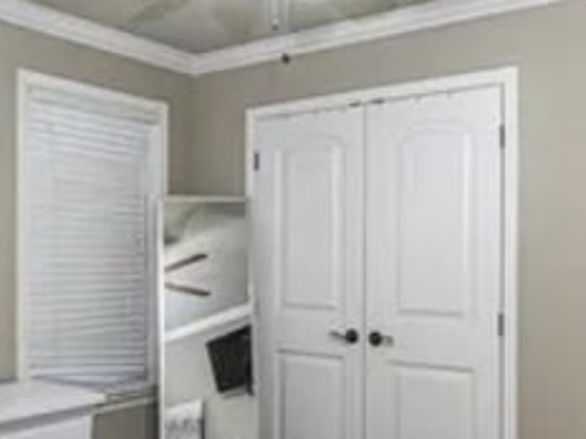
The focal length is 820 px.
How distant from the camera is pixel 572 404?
3443 mm

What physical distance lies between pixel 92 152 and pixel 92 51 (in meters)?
0.47

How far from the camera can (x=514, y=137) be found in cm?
363

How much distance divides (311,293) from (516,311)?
37.3 inches

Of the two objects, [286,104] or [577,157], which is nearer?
[577,157]

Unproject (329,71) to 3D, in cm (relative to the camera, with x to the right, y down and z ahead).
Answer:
(14, -69, 409)

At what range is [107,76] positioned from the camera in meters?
3.94

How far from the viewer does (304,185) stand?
4.12m

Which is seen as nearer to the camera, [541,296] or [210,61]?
[541,296]

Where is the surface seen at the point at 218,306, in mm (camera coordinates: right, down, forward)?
(-373, 429, 3995)

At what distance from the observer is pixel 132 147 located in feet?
13.5

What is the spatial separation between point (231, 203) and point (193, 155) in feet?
1.62

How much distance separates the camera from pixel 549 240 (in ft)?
11.6

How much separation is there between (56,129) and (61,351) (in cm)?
103

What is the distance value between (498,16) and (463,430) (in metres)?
1.73

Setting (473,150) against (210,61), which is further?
(210,61)

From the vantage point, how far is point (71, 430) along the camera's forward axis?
2980 millimetres

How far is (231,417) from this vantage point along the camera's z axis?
3.92 m

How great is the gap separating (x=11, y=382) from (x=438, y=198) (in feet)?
6.61

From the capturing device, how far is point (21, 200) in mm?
3426

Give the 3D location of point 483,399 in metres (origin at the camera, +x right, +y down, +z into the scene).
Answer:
(0.78, 0.77, 3.62)
